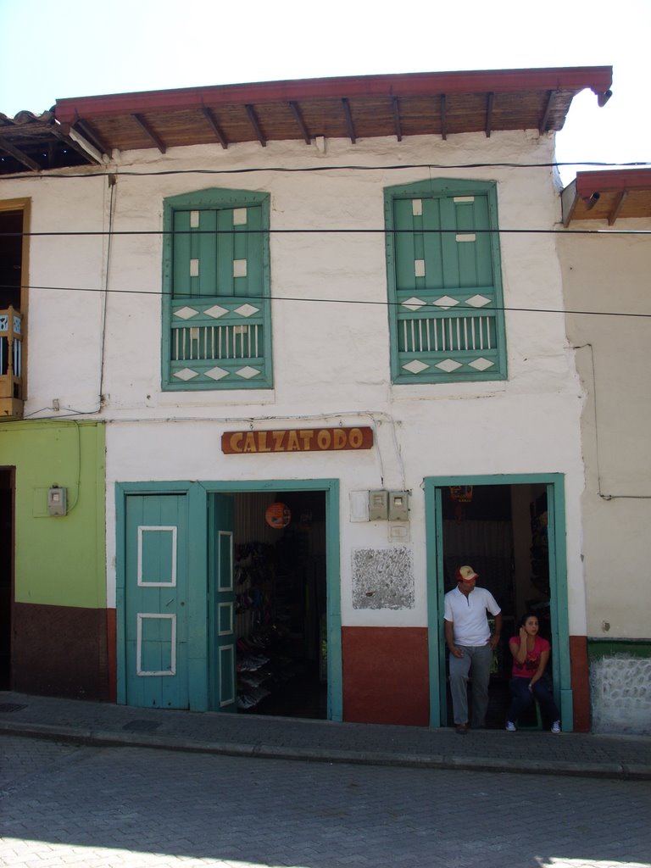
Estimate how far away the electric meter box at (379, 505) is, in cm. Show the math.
Edges: (378, 489), (378, 521)
Real span ≈ 33.2 cm
Apparent span = 521 - 489 = 32 px
Focal length ≈ 830 px
Depth = focal length * real span / apparent span = 830 * 33.2 / 32 = 861.1 cm
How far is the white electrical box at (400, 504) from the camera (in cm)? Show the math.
Edges: (398, 490), (398, 521)
Real span ≈ 32.9 cm
Apparent span = 521 - 490 = 31 px
Depth = focal length * real span / apparent span = 830 * 32.9 / 31 = 880.9 cm
